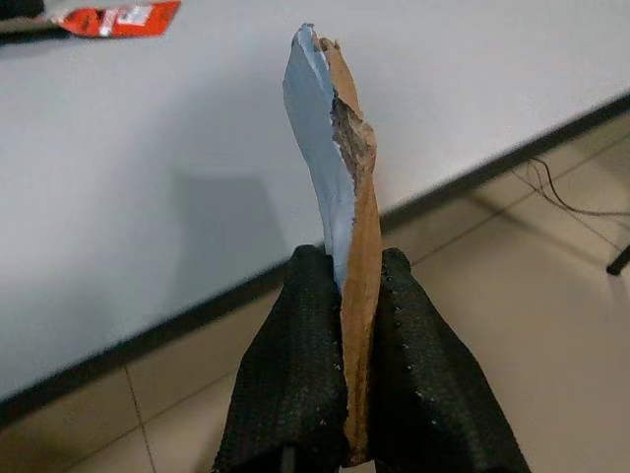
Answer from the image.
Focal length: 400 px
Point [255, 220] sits 15.9 centimetres from the camera.
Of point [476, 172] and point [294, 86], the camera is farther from point [476, 172].
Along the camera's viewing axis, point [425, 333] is 6.3 centimetres out.
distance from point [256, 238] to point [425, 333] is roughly 10.0 centimetres
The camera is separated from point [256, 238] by 15.4 centimetres.
